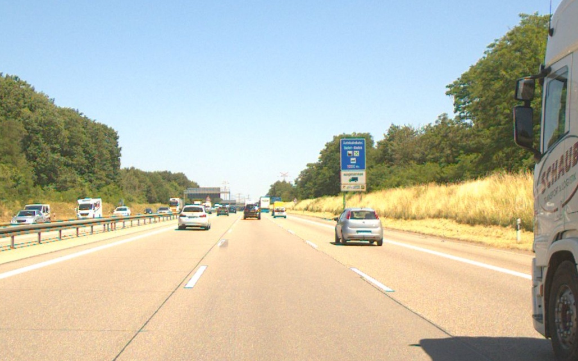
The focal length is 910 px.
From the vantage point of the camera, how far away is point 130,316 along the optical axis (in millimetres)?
12389

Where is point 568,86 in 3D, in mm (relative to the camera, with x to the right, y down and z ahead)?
(2591, -834, 8478)

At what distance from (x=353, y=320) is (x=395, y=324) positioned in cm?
69

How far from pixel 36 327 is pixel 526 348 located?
5886 millimetres

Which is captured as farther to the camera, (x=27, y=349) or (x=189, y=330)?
(x=189, y=330)

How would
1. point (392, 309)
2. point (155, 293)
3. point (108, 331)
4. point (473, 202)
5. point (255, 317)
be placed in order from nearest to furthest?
point (108, 331), point (255, 317), point (392, 309), point (155, 293), point (473, 202)

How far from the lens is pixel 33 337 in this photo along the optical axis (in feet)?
34.1

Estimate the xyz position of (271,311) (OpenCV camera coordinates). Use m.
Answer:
(-0.26, 1.82, 13.18)

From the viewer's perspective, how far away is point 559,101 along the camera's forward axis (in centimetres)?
855

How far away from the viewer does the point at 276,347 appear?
9.91 meters

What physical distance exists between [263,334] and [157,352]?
1.84 m

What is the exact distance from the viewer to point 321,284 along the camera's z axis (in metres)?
17.8

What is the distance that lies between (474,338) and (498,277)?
10067 mm

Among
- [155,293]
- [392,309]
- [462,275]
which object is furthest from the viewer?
[462,275]

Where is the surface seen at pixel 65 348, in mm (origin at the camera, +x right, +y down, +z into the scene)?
(-2372, 1703, 9555)

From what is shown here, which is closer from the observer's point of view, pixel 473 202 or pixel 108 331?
pixel 108 331

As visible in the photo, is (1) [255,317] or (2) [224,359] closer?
(2) [224,359]

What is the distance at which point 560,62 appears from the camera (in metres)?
8.51

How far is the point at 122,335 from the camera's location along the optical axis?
10662mm

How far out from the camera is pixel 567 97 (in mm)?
8585

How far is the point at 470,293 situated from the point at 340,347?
7.08 meters

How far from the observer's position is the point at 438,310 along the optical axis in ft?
45.0

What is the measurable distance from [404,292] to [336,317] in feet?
13.7
